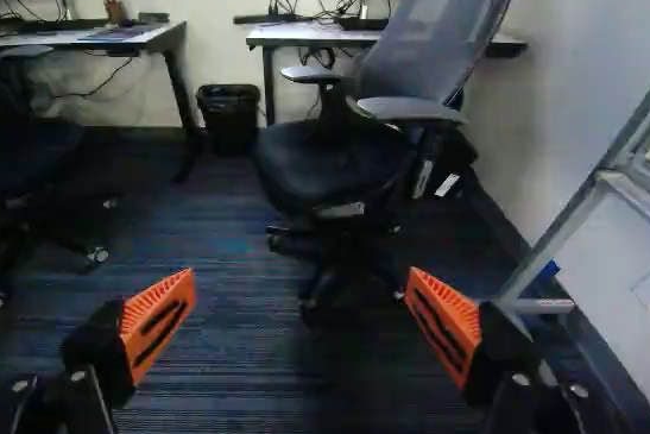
- The black bin @ [227, 105] is how far from the camera? (in feet) Round it.
= 6
- Ignore everything else; how wide is the black bin @ [227, 105]? (in feet) Round it.
= 1
